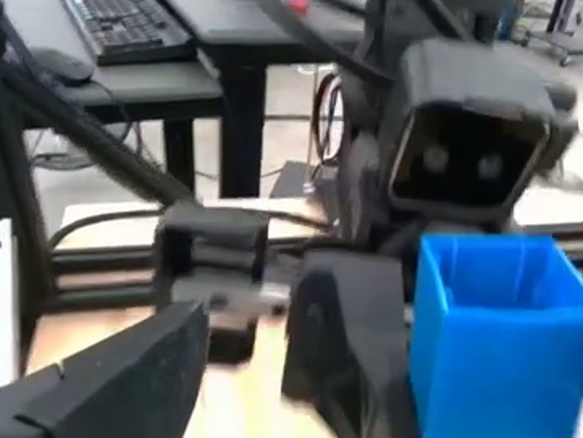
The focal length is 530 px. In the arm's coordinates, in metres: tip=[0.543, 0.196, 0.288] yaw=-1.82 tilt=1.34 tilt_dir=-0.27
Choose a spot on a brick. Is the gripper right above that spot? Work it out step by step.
Brick: at (504, 341)
Spot straight below the gripper: (374, 427)
Offset right in the picture ≈ 0.020 m
Offset up in the picture ≈ -0.007 m (measured in the arm's xy plane; from this camera angle, the point appears above the landing spot)
Picture right, in the arm's axes = (cos(yaw), sin(yaw)) = (cos(-1.82), sin(-1.82)) = (-0.247, -0.969)
Picture up, in the arm's axes = (-sin(yaw), cos(yaw)) = (0.969, -0.247)
Move = offset right × picture right + offset up × picture up = 0.020 × (-0.247, -0.969) + (-0.007) × (0.969, -0.247) = (-0.012, -0.018) m
New position = tip + move = (0.543, 0.196) + (-0.012, -0.018) = (0.531, 0.178) m
Distance to move = √((-0.012)² + (-0.018)²) = 0.022 m
Lined up (within 0.02 m)? 0.022 ≥ 0.02, so no
